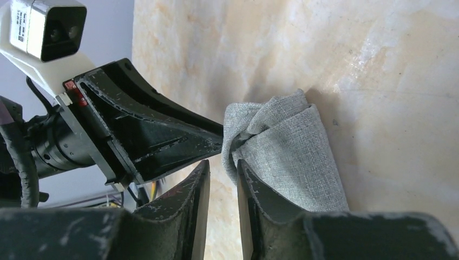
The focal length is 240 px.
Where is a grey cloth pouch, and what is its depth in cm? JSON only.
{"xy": [274, 135], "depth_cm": 14.8}
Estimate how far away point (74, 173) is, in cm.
68.9
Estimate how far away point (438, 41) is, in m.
0.097
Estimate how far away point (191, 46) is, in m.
0.276
